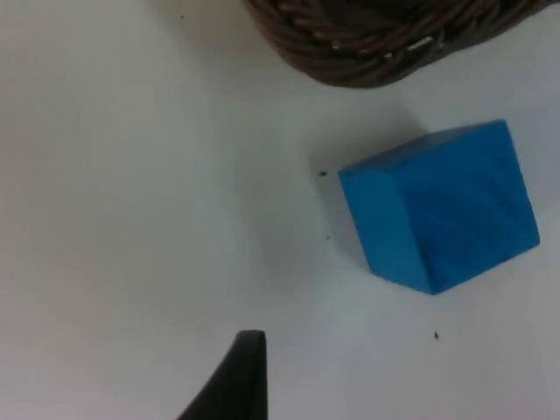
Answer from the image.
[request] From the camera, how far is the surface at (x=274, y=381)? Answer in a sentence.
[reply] It's roughly 0.228 meters from the lens.
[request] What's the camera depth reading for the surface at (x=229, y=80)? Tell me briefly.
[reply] Depth: 0.220 meters.
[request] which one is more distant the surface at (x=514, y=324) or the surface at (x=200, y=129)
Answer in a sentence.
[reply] I'd go with the surface at (x=514, y=324).
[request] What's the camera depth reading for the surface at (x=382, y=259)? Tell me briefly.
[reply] Looks like 0.220 meters.
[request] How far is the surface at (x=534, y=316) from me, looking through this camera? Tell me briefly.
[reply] Looks like 0.262 meters.
